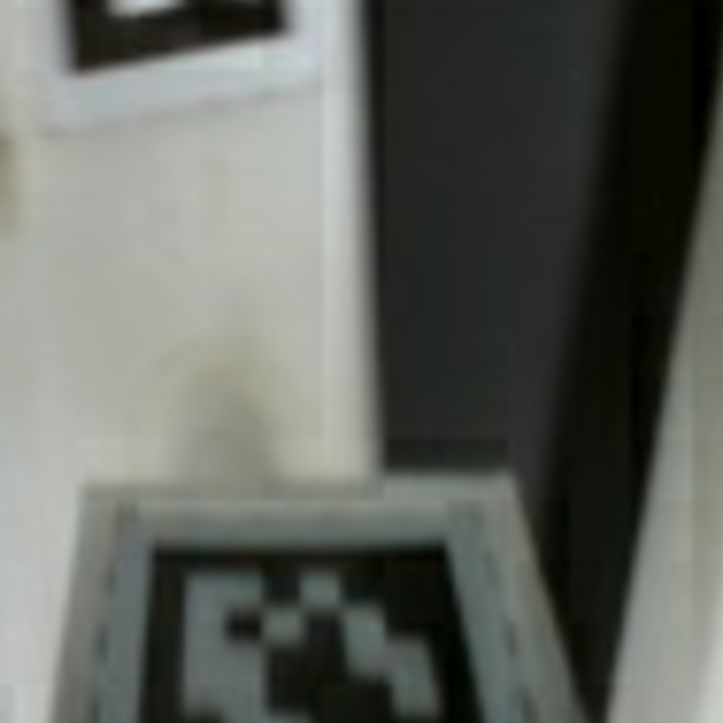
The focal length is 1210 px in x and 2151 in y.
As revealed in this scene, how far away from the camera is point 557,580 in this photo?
237 mm

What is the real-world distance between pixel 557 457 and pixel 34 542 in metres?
0.133

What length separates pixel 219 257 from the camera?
113 mm

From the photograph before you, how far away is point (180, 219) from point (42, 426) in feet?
0.059

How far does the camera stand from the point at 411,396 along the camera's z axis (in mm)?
224

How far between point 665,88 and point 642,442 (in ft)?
0.124

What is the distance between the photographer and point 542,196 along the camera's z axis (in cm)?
22.0

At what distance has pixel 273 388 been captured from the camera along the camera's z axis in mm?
116

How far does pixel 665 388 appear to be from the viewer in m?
0.231

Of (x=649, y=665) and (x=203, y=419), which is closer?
(x=203, y=419)

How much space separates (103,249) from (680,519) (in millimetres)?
140

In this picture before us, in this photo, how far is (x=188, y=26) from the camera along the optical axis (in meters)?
0.108

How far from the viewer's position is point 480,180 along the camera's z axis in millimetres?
218

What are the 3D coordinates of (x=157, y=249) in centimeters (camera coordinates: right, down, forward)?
(-1.9, -0.6, 11.2)

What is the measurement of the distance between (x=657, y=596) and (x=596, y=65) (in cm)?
5.6

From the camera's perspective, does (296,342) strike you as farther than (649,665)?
No

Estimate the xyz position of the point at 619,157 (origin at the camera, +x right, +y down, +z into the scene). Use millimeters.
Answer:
(45, -20, 220)

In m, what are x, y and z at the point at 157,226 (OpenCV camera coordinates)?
(-0.019, -0.007, 0.111)

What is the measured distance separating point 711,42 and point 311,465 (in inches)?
4.87

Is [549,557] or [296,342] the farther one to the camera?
[549,557]

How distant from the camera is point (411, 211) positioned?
21.7 cm
